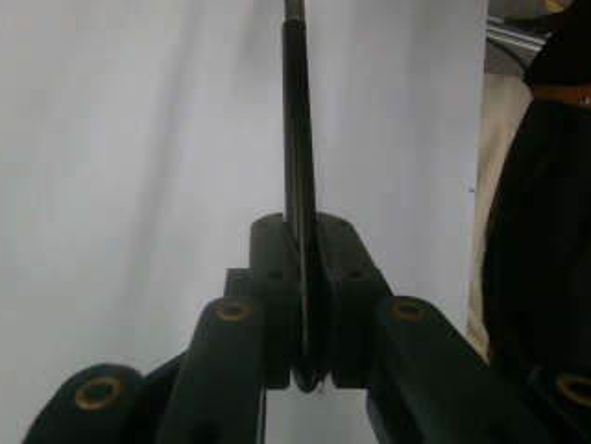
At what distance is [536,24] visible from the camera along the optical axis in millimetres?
1159

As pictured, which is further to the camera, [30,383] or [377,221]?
[377,221]

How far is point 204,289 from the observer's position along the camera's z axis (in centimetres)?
16.2

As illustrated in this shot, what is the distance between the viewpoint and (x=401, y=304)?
75 mm

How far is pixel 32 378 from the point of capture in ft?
0.45

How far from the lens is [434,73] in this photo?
0.743 feet

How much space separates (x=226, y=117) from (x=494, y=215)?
20.6 centimetres

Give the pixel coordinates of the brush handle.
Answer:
(298, 176)

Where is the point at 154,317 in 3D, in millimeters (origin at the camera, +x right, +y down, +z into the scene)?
(-56, 38, 154)

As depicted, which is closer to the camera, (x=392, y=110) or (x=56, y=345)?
(x=56, y=345)

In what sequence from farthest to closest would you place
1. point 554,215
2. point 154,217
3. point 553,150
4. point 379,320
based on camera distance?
point 553,150
point 554,215
point 154,217
point 379,320

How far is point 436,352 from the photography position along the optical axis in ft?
0.20

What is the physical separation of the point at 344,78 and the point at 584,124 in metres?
0.21

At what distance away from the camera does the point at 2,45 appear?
181mm

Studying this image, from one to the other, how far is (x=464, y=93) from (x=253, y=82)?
0.376 feet

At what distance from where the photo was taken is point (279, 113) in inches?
7.83

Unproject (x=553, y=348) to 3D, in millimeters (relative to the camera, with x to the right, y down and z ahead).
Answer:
(145, 72, 239)

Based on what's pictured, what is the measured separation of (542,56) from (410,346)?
0.50 metres
